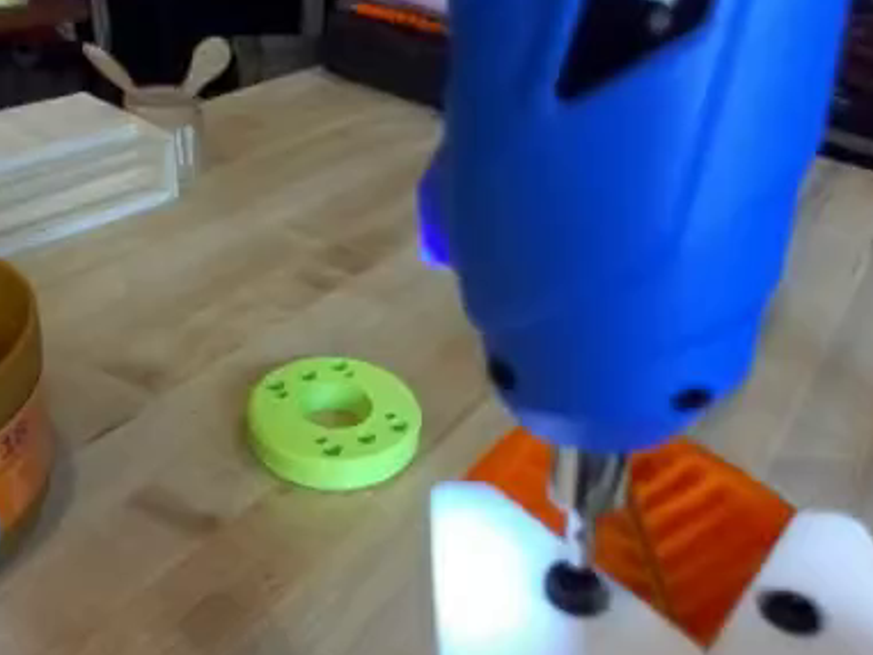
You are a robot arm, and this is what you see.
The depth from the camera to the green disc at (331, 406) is forty-three centimetres.
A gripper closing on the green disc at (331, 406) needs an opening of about eight centimetres.
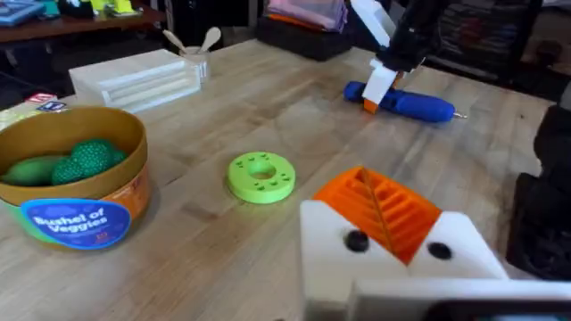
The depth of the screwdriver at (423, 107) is fifty-nine centimetres.
